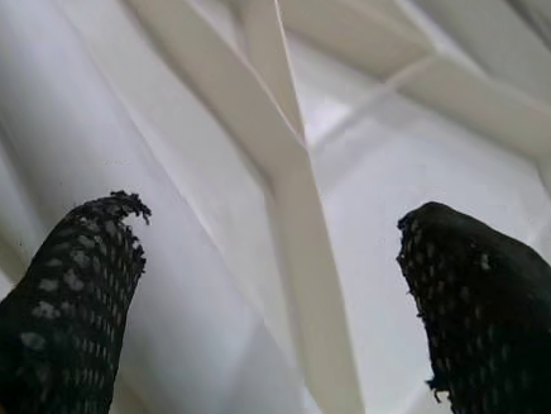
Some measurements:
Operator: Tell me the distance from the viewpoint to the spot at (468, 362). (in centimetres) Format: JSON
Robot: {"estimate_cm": 7.8}
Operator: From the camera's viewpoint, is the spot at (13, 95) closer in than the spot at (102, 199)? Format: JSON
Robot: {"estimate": false}
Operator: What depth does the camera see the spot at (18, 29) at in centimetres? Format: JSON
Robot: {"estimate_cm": 12.3}
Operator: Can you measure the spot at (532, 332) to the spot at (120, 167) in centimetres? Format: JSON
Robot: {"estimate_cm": 9.4}
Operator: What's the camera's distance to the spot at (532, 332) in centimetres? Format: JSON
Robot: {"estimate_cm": 6.5}
